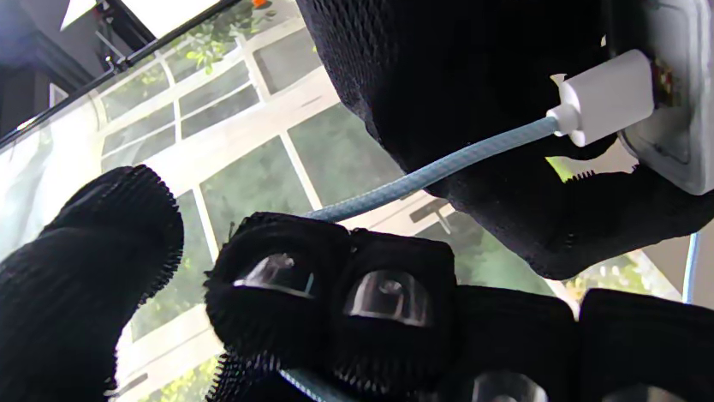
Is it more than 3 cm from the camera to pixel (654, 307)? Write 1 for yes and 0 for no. 1
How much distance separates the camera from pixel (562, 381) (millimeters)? 60 mm.
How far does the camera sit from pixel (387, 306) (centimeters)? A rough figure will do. 7 cm.
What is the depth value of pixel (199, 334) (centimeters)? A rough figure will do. 68 cm.
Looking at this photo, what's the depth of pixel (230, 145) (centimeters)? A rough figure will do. 85 cm.
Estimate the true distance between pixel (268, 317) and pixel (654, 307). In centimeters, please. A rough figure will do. 6 cm.
